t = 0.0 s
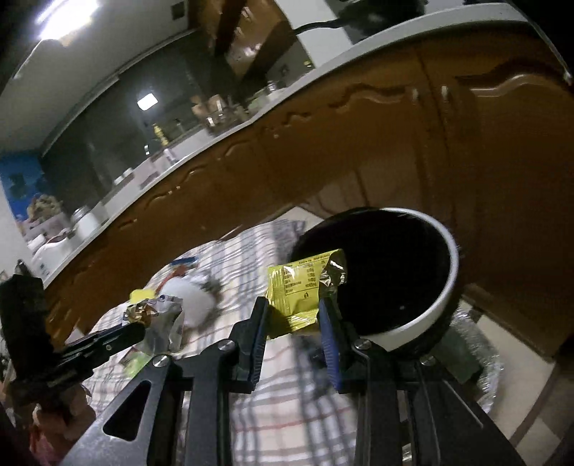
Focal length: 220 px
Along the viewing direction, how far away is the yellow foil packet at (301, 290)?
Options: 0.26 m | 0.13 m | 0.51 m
0.13 m
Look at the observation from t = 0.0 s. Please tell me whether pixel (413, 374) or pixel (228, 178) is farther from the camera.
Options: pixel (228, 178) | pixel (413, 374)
pixel (228, 178)
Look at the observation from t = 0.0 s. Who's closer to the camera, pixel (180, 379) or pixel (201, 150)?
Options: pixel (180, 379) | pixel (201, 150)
pixel (180, 379)
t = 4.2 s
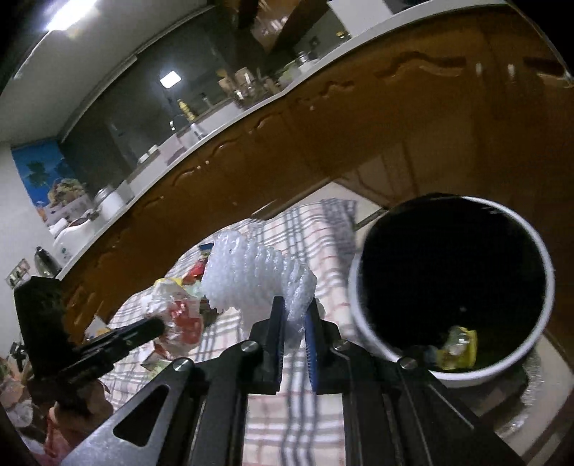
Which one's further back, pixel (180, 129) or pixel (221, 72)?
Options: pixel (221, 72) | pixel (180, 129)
pixel (180, 129)
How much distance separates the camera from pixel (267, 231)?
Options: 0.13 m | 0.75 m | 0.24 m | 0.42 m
0.42 m
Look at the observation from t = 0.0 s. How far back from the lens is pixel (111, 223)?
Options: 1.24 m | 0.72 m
1.24 m
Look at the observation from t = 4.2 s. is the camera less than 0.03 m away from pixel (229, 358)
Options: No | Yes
No
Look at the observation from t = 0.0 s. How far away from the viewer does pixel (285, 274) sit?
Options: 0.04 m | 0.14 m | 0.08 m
0.14 m
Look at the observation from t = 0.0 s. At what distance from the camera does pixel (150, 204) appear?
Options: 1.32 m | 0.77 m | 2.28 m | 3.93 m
1.32 m
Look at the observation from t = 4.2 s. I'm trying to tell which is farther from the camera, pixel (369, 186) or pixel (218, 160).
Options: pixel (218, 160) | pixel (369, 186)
pixel (218, 160)
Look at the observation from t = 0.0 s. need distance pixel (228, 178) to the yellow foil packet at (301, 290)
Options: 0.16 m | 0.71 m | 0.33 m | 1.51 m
1.51 m
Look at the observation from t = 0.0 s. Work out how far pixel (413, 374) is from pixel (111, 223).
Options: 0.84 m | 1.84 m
1.84 m
